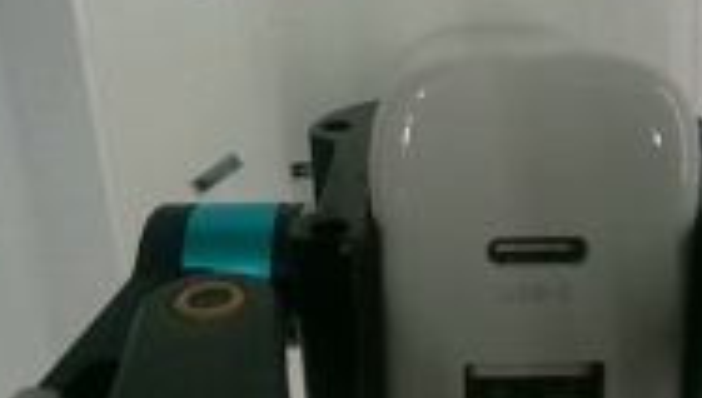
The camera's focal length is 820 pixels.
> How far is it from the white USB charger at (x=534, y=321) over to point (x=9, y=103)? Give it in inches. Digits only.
4.2
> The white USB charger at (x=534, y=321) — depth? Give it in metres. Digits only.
0.082
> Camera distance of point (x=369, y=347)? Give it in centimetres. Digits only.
8.5
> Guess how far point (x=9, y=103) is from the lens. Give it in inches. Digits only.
5.8
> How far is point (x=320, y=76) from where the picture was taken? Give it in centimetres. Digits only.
11.4
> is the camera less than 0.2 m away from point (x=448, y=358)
yes
